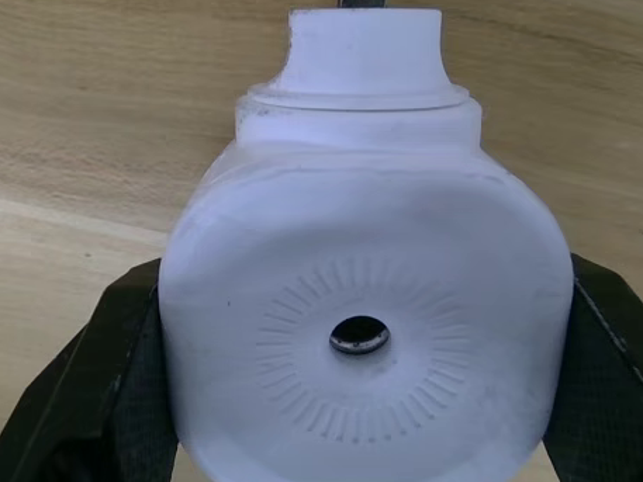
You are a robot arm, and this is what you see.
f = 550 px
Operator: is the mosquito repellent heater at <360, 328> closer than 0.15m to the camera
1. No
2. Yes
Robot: 2
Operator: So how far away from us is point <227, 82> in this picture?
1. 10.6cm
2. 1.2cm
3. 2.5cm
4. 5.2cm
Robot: 1
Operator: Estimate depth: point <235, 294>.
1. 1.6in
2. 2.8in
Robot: 2
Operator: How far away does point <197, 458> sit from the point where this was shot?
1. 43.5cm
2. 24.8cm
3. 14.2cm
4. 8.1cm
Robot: 4
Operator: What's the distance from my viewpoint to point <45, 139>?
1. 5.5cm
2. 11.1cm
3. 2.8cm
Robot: 2
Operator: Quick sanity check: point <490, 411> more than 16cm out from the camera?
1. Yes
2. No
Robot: 2
